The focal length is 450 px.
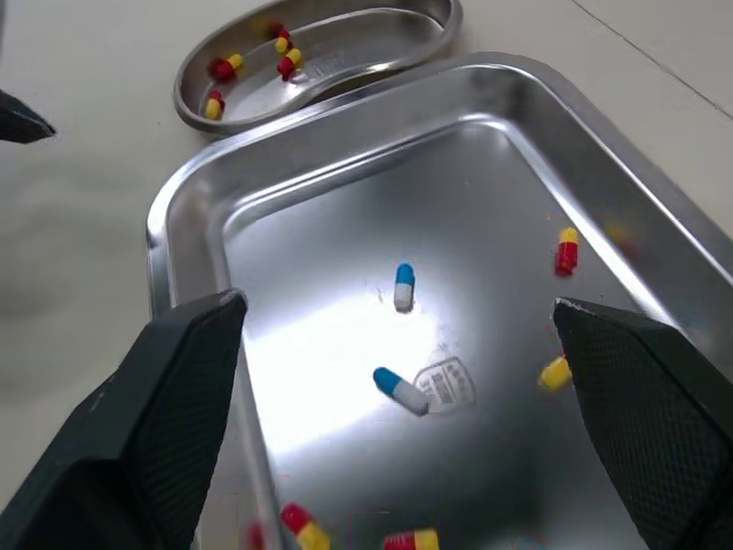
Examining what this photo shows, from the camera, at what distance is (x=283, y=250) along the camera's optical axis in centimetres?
22.8

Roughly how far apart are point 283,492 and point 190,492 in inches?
4.28

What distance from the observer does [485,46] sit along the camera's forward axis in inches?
11.76

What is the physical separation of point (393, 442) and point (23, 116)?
22.1cm

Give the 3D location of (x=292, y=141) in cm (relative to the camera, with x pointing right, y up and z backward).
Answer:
(-4.0, 7.3, -23.6)

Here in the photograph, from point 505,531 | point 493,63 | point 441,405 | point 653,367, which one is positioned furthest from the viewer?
point 493,63

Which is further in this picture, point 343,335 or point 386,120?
point 386,120

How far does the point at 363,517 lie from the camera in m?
0.160

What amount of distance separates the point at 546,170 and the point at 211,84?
228mm

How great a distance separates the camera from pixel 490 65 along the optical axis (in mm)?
237

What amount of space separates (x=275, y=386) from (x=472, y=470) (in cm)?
8.7

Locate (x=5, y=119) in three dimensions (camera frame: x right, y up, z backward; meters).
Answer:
(-0.167, 0.074, -0.202)

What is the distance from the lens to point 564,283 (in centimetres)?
19.5

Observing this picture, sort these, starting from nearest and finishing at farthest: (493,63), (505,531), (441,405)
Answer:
(505,531), (441,405), (493,63)

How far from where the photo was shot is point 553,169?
0.728 ft

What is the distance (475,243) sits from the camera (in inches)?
8.38

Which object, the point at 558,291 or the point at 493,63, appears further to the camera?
the point at 493,63

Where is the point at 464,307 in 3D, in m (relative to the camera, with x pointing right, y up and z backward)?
(0.043, -0.013, -0.197)

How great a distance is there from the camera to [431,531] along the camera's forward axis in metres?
0.153

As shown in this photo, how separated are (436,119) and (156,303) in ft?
0.587

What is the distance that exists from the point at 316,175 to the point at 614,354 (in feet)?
0.665

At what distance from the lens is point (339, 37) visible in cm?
33.5
